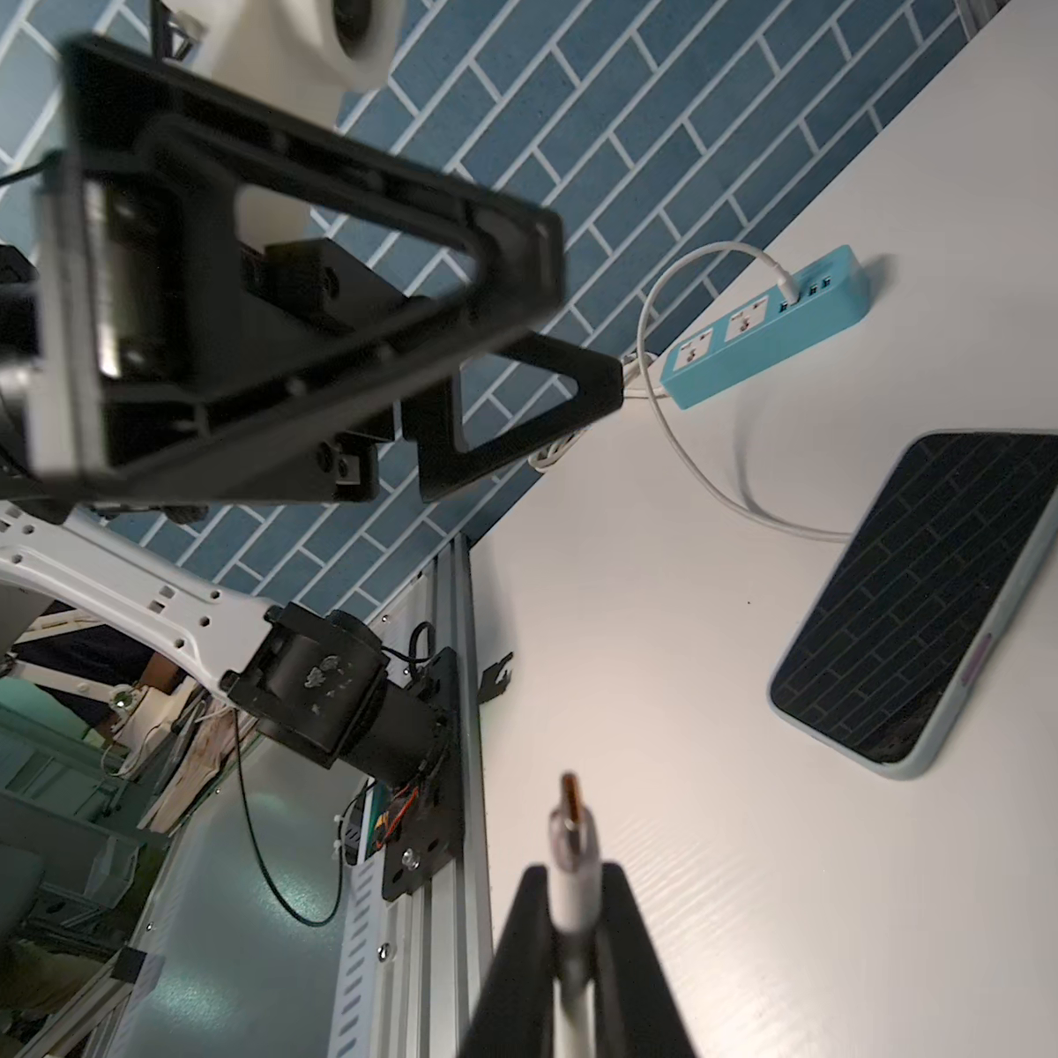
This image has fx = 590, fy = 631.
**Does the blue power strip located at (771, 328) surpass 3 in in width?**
no

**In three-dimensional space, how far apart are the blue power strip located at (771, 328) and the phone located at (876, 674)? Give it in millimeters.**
269

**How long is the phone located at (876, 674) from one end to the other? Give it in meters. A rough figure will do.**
0.15

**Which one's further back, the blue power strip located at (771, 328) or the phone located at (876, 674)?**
blue power strip

